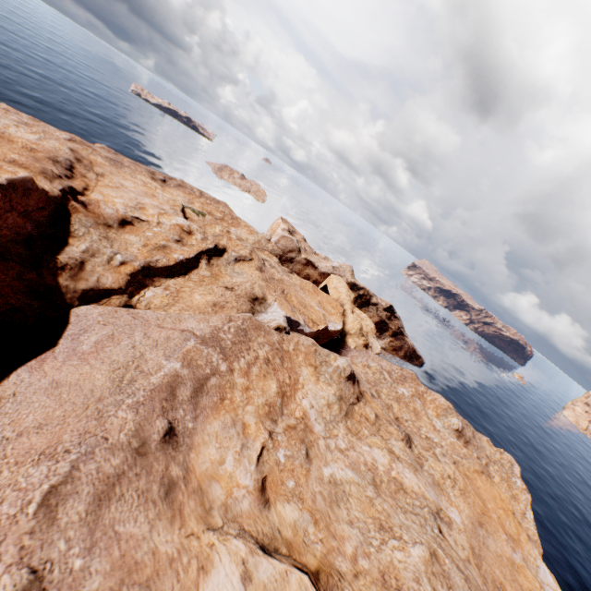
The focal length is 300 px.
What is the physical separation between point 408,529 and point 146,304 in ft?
86.3

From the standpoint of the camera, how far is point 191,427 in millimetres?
16797

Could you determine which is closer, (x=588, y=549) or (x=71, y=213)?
(x=71, y=213)

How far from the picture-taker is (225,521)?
566 inches

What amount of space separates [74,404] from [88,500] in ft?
19.3

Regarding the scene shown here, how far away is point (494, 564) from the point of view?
22.3 m

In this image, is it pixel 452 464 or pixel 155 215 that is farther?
pixel 155 215

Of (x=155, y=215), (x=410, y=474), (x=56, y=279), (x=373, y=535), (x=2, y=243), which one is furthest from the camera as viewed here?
(x=155, y=215)

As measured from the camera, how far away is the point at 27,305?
18781 millimetres

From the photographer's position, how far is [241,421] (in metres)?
19.4

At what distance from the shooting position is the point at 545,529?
51938 millimetres

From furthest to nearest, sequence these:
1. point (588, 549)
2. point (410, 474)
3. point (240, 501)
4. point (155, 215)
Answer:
point (588, 549)
point (155, 215)
point (410, 474)
point (240, 501)

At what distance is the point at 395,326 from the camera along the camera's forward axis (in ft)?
247

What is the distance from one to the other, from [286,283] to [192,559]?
129ft

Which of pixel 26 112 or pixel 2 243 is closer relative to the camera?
pixel 2 243

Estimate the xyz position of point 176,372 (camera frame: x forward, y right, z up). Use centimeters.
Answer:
(1822, -732, -475)

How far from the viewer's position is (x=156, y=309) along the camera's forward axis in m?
27.1

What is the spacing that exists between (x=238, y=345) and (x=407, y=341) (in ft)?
208

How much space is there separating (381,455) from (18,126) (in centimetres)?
4883

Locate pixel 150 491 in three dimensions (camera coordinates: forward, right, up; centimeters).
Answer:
(1298, -639, -862)

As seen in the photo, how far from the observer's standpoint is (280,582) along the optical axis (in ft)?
42.1

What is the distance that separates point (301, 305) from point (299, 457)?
87.6ft

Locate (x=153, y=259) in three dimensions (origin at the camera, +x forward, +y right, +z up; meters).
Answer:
(29.41, -14.11, 3.54)
